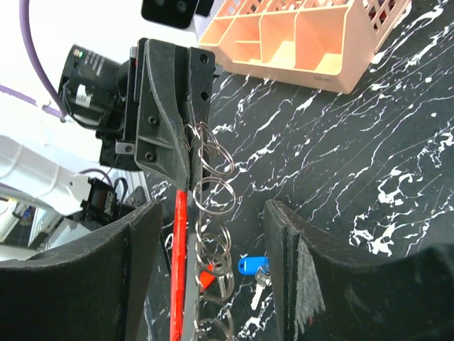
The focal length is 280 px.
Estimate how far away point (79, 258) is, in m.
0.068
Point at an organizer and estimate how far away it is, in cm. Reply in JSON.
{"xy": [319, 44], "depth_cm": 42.0}
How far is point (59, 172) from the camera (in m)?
0.454
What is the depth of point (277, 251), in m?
0.110
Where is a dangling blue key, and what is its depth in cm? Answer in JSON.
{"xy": [250, 266], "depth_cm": 36.5}
